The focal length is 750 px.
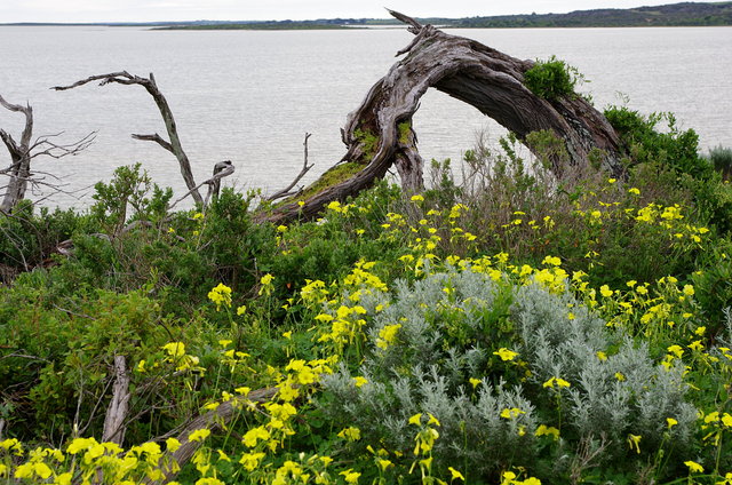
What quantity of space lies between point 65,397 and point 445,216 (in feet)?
14.0

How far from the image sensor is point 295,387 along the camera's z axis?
12.7ft

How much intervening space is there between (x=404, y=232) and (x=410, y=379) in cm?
370

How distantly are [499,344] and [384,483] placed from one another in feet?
3.10

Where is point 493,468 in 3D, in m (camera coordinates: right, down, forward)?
(0.58, 1.03, 3.40)

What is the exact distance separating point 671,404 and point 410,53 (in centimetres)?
785

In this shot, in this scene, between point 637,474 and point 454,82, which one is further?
point 454,82

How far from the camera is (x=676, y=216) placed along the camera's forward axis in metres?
6.72

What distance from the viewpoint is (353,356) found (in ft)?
15.8

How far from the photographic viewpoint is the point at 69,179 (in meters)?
21.1

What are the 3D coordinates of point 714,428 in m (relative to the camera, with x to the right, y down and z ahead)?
(1.70, 0.91, 3.65)

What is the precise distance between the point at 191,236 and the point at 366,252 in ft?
6.10

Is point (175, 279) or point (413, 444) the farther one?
point (175, 279)

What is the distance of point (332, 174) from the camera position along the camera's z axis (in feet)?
31.7

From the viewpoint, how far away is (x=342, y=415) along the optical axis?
12.0 ft

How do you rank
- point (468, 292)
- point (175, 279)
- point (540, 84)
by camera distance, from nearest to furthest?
point (468, 292), point (175, 279), point (540, 84)

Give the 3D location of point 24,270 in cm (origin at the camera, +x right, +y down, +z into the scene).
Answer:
(-372, 31, 816)

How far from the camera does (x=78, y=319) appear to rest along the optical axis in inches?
190

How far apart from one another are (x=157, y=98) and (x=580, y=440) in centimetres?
803

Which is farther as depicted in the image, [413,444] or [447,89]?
[447,89]

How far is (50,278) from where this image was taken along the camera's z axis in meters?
6.54

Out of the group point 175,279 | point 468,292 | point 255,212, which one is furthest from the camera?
point 255,212

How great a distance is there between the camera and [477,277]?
4.46 m
